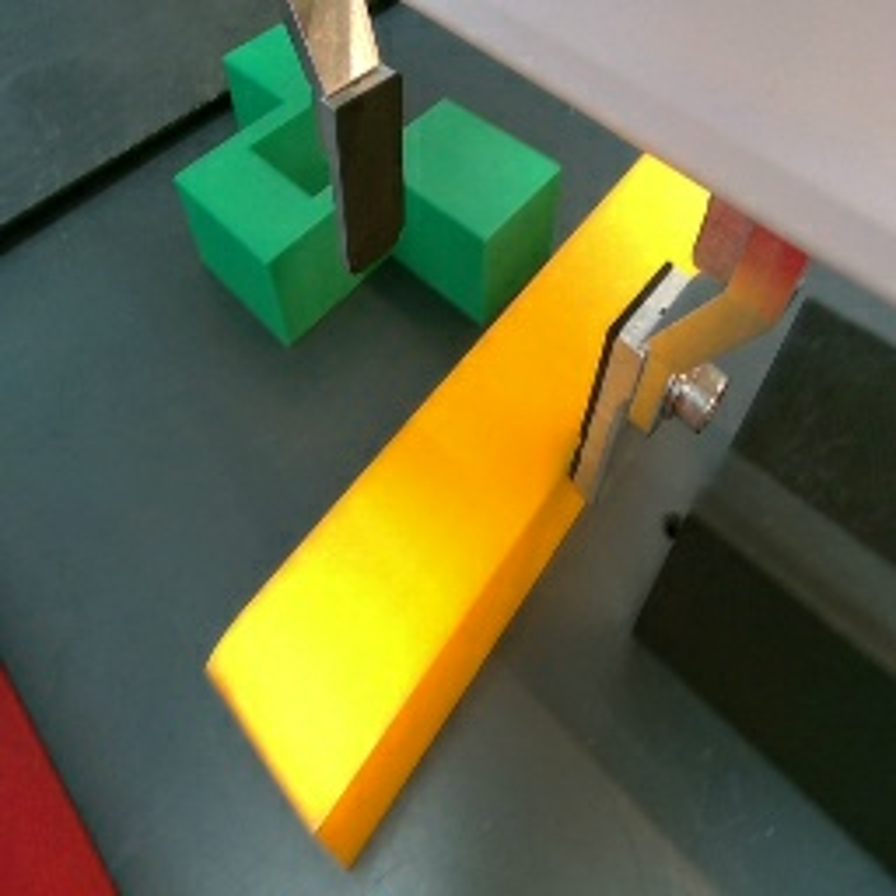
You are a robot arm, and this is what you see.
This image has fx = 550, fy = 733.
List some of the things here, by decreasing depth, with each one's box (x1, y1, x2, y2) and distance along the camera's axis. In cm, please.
green block: [396, 102, 560, 326]; 19.4 cm
yellow block: [206, 158, 707, 864]; 11.5 cm
black block: [637, 304, 896, 872]; 10.8 cm

